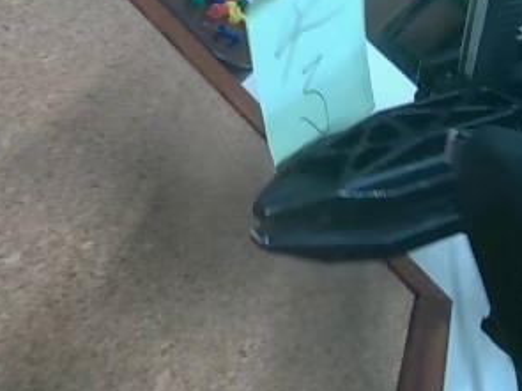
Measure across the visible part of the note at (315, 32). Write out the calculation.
True size: about 3.1 cm
Edge pixels: (249, 24), (366, 39)
Size in pixels = sqrt((366 - 249)^2 + (39 - 24)^2) = 118 px
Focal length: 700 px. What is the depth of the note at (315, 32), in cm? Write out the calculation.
Depth = focal length * true size / size in pixels = 700 * 3.1 / 118 = 18.4 cm
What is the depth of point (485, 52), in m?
0.201
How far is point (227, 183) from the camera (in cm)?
26.3
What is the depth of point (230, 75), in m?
0.327
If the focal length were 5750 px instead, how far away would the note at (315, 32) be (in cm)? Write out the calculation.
Depth = focal length * true size / size in pixels = 5750 * 3.1 / 118 = 151.1 cm
